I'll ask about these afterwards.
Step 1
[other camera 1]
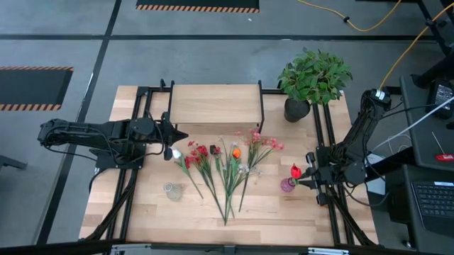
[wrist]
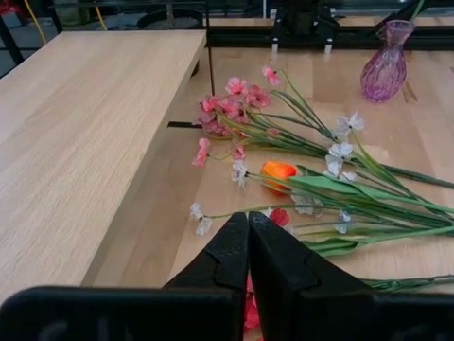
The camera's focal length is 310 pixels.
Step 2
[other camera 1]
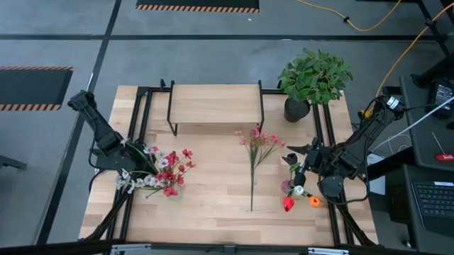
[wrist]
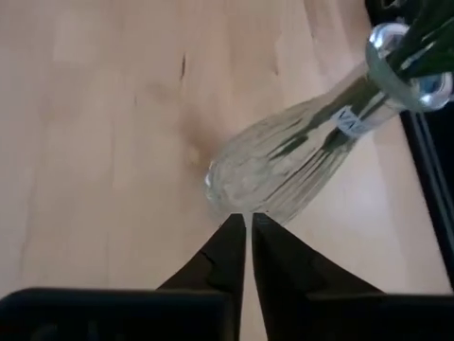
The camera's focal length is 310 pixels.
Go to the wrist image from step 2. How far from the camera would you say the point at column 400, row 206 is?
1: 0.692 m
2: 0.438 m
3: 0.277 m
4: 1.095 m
3: 0.277 m
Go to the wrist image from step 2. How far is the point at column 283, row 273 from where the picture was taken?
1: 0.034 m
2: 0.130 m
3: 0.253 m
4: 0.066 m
4: 0.066 m
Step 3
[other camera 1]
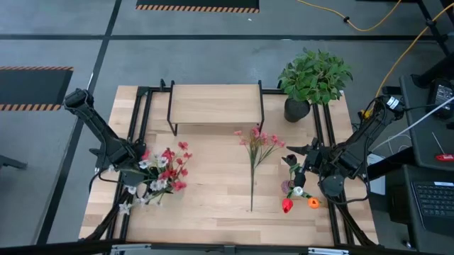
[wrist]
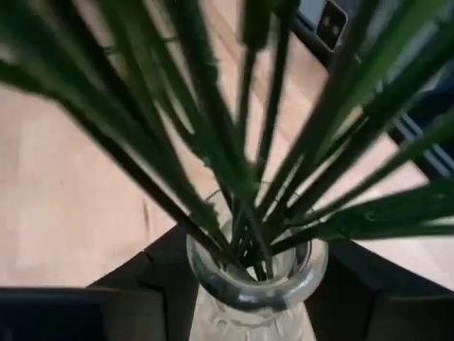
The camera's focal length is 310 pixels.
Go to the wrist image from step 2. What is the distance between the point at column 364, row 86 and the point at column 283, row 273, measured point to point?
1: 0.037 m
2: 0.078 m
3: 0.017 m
2: 0.078 m
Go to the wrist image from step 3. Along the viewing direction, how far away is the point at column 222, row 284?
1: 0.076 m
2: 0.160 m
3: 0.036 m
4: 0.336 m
1: 0.076 m
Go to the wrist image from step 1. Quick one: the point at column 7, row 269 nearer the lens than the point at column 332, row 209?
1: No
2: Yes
2: Yes
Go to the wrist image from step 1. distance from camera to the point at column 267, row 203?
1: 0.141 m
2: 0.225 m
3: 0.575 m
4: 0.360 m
4: 0.360 m
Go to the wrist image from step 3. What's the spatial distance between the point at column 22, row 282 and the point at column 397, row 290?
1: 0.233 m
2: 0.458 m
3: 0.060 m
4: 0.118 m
1: 0.233 m
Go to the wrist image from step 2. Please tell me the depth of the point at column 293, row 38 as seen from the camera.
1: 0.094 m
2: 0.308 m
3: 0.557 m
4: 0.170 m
2: 0.308 m
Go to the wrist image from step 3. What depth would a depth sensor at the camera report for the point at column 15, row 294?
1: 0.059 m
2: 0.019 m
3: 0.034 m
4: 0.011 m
3: 0.034 m
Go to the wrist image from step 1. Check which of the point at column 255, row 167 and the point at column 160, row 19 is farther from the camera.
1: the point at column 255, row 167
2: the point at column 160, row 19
2: the point at column 160, row 19
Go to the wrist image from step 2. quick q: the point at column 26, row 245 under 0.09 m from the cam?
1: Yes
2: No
2: No
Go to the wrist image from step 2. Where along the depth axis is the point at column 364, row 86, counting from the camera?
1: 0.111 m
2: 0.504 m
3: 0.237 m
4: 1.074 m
1: 0.111 m
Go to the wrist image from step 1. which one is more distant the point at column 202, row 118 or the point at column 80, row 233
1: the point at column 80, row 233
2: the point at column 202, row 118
2: the point at column 202, row 118
